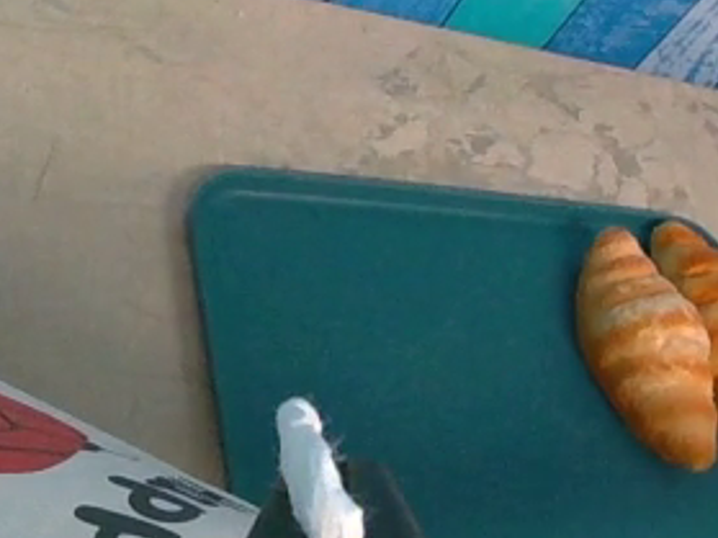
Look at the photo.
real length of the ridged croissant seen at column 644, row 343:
124 millimeters
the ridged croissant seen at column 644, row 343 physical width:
65 millimeters
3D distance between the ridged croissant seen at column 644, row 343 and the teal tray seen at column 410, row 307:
127 millimeters
